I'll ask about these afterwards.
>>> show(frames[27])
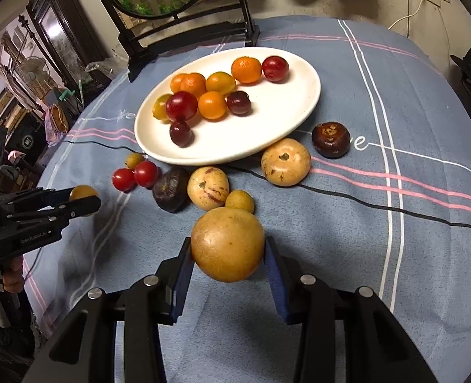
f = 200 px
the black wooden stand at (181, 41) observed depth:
15.7 inches.
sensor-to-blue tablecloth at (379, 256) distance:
5.1 inches.
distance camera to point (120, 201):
9.1 inches.
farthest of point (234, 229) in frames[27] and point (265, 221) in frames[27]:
Point (265, 221) in frames[27].
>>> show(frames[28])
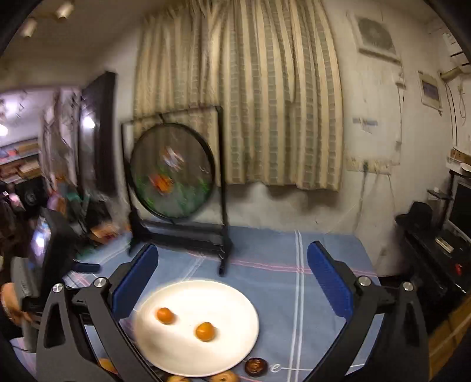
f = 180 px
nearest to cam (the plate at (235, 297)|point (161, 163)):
The plate at (235, 297).
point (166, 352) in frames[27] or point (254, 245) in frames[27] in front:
Point (254, 245) in frames[27].
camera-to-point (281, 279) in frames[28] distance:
16.7 inches.
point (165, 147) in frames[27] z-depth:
9.3 inches.
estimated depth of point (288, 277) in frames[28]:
16.8 inches.
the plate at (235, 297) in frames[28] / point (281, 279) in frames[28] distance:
5.4 inches.
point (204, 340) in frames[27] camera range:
5.2 inches.
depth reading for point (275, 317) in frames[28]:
12.4 inches.
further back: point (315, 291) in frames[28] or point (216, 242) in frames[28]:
Point (216, 242) in frames[28].
